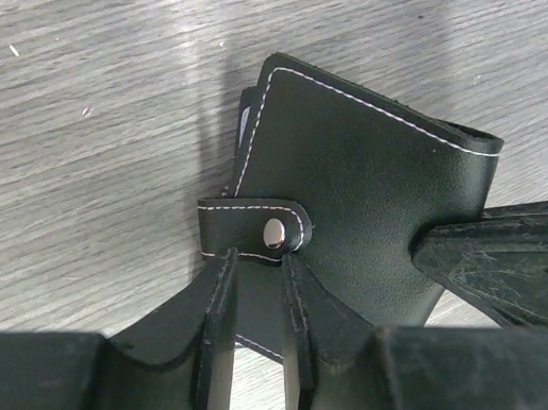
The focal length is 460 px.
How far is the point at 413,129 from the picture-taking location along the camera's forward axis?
12.7 cm

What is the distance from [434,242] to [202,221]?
0.073m

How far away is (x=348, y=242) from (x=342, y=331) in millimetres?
66

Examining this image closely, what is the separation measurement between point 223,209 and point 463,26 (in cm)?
12.3

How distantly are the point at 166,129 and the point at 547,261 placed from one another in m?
0.117

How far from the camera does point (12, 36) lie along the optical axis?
4.95 inches

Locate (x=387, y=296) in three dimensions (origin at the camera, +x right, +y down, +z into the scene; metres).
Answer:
(0.037, 0.030, 0.151)

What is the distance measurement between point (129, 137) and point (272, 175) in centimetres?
4.9

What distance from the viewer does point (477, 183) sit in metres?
0.129

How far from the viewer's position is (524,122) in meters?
0.215

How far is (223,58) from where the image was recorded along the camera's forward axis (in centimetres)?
15.1

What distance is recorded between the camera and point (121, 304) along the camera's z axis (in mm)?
166

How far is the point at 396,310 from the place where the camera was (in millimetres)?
153

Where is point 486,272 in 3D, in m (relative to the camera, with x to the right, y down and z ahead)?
(0.059, 0.019, 0.129)

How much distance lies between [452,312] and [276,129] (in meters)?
0.161

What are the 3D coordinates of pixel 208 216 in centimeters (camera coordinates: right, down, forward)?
(-2.2, 0.4, 15.1)

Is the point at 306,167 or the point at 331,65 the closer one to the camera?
the point at 306,167

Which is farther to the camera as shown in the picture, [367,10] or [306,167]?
[367,10]

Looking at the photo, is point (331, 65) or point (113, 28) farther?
point (331, 65)

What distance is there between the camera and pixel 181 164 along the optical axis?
15.7 cm

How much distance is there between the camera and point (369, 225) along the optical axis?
0.462ft
